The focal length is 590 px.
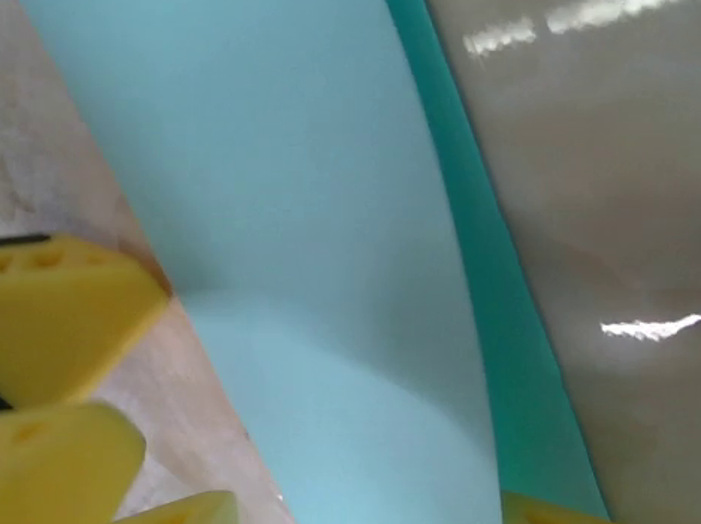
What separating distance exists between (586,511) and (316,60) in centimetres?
7.8

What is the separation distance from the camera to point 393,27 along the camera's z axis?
0.073 meters

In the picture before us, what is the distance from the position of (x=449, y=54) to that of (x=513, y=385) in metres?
0.047

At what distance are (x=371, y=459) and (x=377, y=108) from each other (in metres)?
0.072

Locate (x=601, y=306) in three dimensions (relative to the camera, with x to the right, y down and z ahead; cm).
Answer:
(3.1, 0.6, 7.2)

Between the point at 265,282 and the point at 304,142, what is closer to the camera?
the point at 304,142

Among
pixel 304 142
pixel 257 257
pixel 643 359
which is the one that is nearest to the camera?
pixel 643 359

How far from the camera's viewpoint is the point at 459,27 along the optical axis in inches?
2.73

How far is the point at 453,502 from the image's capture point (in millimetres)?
106

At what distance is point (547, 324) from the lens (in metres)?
0.078

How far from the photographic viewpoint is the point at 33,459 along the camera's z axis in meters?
0.095

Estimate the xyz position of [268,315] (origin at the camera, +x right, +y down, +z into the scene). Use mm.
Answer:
(-17, 11, 121)

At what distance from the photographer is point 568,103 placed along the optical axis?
0.212ft

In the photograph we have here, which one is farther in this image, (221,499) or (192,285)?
(192,285)

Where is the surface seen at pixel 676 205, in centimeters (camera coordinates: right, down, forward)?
(3.4, -0.6, 6.1)

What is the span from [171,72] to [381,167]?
0.047m

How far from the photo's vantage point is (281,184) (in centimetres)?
9.9

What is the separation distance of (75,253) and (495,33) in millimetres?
124

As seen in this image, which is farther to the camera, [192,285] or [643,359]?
[192,285]

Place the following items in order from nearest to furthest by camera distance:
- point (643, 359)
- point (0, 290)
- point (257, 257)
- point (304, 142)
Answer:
1. point (643, 359)
2. point (304, 142)
3. point (257, 257)
4. point (0, 290)

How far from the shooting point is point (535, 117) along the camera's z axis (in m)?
0.068

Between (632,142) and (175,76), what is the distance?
0.077 m

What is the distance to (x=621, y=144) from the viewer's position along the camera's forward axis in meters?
0.063
